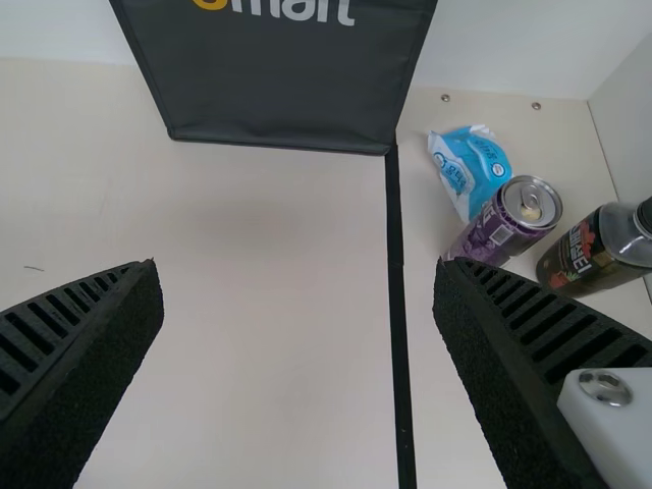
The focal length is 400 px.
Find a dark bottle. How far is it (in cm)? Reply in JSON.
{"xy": [603, 254], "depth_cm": 37.2}
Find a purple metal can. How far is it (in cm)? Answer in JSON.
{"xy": [524, 211], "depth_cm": 33.9}
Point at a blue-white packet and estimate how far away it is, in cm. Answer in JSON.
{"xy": [474, 167], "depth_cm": 47.1}
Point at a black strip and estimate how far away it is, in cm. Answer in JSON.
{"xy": [392, 183], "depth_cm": 51.6}
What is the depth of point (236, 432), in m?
0.382
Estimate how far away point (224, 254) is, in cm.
45.8
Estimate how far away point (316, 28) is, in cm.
37.3
